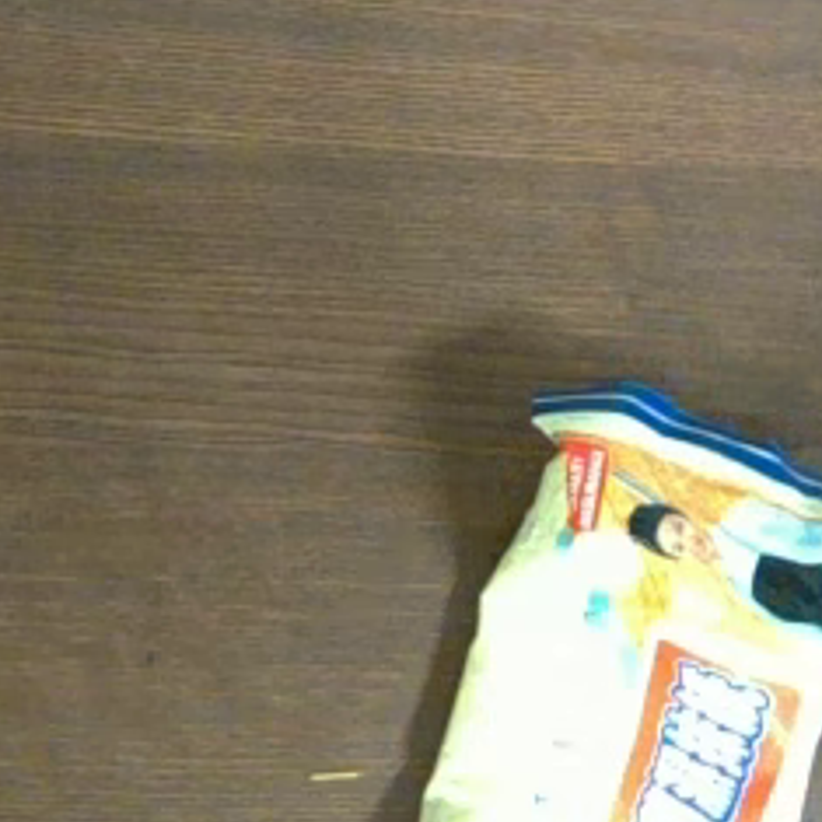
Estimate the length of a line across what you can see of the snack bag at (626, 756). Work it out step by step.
Real span ≈ 10.8 cm
Opposite edges: (455, 706), (797, 806)
Span in the image = √((797 − 455)² + (806 − 706)²) = 356 px
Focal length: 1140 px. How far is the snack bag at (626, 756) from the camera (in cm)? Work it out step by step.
Distance from the camera = focal length × real span / span in the image = 1140 × 10.8 / 356 = 34.6 cm
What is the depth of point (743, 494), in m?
0.34
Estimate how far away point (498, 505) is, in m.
0.39
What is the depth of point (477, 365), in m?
0.39
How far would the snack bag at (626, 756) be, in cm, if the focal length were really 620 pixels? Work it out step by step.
Distance from the camera = focal length × real span / span in the image = 620 × 10.8 / 356 = 18.8 cm
